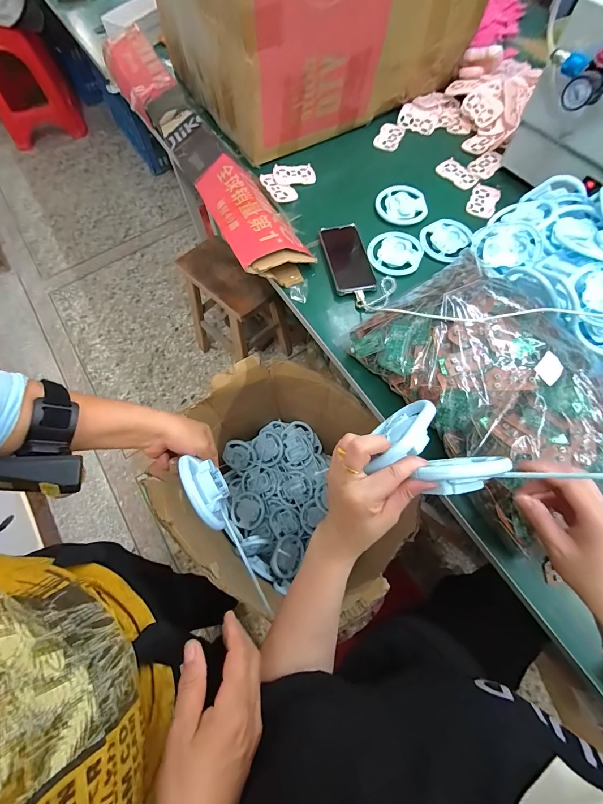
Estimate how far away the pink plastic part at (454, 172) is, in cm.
76.7
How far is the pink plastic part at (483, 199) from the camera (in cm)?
73.0
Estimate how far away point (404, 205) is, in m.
0.713
